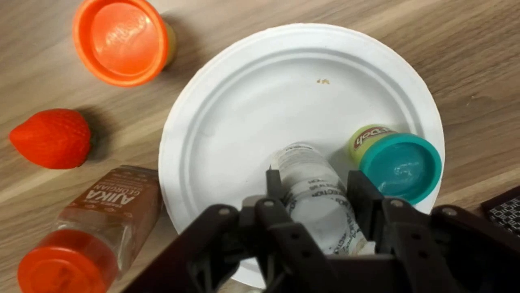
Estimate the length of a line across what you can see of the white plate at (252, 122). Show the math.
Real size: about 19.3 cm
Edges: (159, 147), (422, 79)
Apparent size = sqrt((422 - 159)^2 + (147 - 79)^2) = 272 px
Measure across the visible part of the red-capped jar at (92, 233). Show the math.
Real size: about 5.1 cm
Edges: (63, 209), (130, 266)
Apparent size = sqrt((130 - 63)^2 + (266 - 209)^2) = 88 px
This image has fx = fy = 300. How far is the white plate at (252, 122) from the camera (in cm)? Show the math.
Depth = focal length * real size / apparent size = 300 * 19.3 / 272 = 21.3 cm
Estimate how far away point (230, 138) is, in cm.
23.7
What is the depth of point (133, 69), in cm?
17.2
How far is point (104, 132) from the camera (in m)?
0.238
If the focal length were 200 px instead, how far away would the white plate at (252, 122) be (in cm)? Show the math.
Depth = focal length * real size / apparent size = 200 * 19.3 / 272 = 14.2 cm
